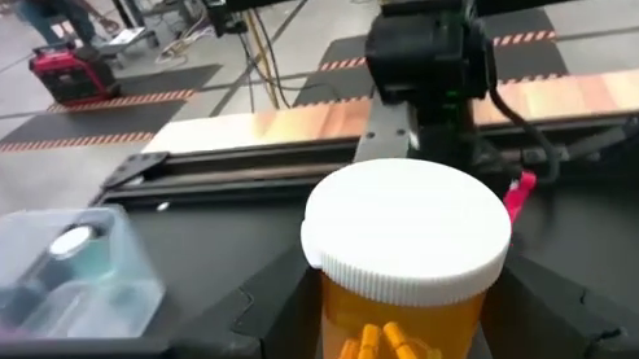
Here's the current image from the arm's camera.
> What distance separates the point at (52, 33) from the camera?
372.9 cm
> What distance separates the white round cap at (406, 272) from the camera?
7.5 cm
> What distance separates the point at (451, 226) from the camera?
8.5 cm
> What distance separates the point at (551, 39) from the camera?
227.4 cm
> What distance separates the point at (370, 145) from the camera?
40.2 cm
